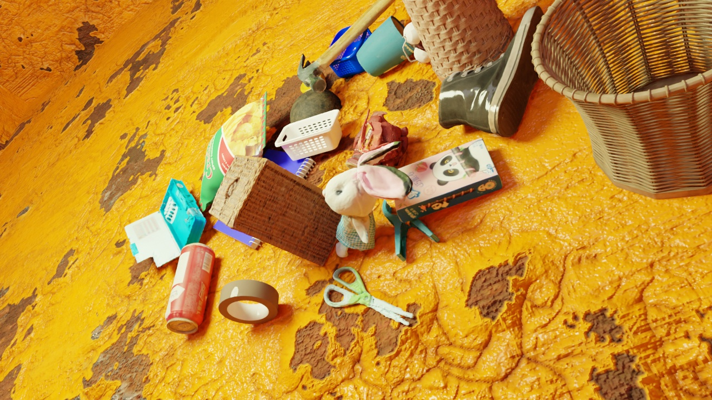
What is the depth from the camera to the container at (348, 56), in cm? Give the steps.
Edges: (349, 26), (349, 77)
Real span across the view ≈ 11.1 cm
Span in the image = 77 - 26 = 51 px
Focal length ≈ 510 px
Depth = focal length × real span / span in the image = 510 × 11.1 / 51 = 111.0 cm
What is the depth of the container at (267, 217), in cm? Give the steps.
Edges: (218, 188), (336, 238)
Real span across the view ≈ 20.8 cm
Span in the image = √((336 - 218)² + (238 - 188)²) = 128 px
Depth = focal length × real span / span in the image = 510 × 20.8 / 128 = 82.9 cm
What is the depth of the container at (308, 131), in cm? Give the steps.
Edges: (275, 146), (340, 125)
Real span across the view ≈ 13.5 cm
Span in the image = √((340 - 275)² + (146 - 125)²) = 68 px
Depth = focal length × real span / span in the image = 510 × 13.5 / 68 = 101.2 cm
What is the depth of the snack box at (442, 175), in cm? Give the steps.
Edges: (395, 201), (494, 165)
Real span across the view ≈ 15.7 cm
Span in the image = √((494 - 395)² + (201 - 165)²) = 105 px
Depth = focal length × real span / span in the image = 510 × 15.7 / 105 = 76.3 cm
